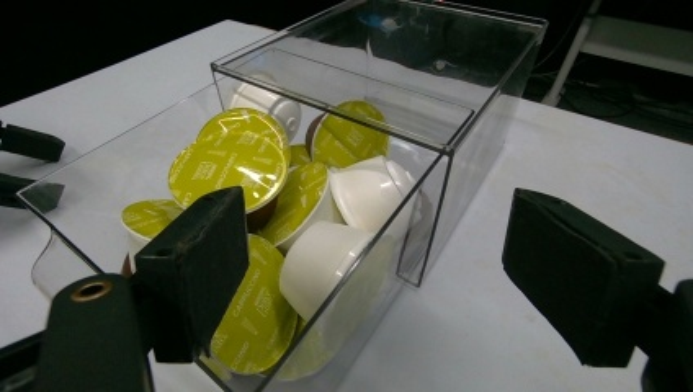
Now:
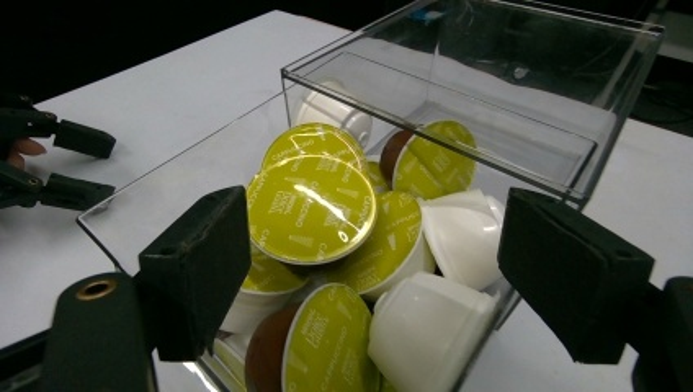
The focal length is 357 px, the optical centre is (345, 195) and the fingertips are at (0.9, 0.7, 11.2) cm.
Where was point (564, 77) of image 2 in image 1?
[476, 67]
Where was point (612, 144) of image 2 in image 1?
[483, 109]
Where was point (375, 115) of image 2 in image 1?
[300, 101]
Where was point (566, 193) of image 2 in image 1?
[443, 149]
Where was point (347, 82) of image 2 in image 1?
[276, 75]
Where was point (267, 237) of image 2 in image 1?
[189, 199]
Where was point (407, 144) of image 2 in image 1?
[321, 122]
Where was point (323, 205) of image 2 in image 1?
[240, 171]
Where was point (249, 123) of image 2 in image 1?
[184, 112]
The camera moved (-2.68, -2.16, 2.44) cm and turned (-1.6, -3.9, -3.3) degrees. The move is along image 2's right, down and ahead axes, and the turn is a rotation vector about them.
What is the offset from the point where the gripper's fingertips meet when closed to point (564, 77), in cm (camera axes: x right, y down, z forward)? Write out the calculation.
In image 1: (476, 67)
Lens distortion: small
Without the rotation = (476, 67) rotated by (1.6, 3.9, 3.3) degrees = (514, 61)
Disparity in x = 514 - 564 = -50 px
Pixels from centre = 514 - 345 = 169 px
Depth = (focal length · move right - pixels from centre · move ahead) / disparity = (357 · (-2.68) - 169 · 2.44) / (-50) = (-956.76 - 412.36) / (-50) = -1369.12 / (-50) = 27.4 cm
Right of the camera ≈ 17.0 cm
Down from the camera ≈ -9.2 cm
Offset = (right, down, depth) - fingertips = (17.0, -9.2, 27.4) - (0.9, 0.7, 11.2) = (16.1, -9.9, 16.2) cm
Would closing now pinch that exact spot? no
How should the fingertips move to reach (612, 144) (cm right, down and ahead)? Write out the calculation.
In image 1: (483, 109)
Lens distortion: small
Without the rotation = (483, 109) rotated by (1.6, 3.9, 3.3) degrees = (518, 105)
Disparity in x = 518 - 612 = -94 px
Pixels from centre = 518 - 345 = 173 px
Depth = (focal length · move right - pixels from centre · move ahead) / disparity = (357 · (-2.68) - 173 · 2.44) / (-94) = (-956.76 - 422.12) / (-94) = -1378.88 / (-94) = 14.7 cm
Right of the camera = (x - centre x) · depth / focal length = (612 - 345) · 14.7 / 357 = 11.0 cm
Down from the camera = (y - centre y) · depth / focal length = (144 - 195) · 14.7 / 357 = -2.1 cm
Offset = (right, down, depth) - fingertips = (11.0, -2.1, 14.7) - (0.9, 0.7, 11.2) = (10.1, -2.8, 3.5) cm
Would closing now pinch that exact spot? no
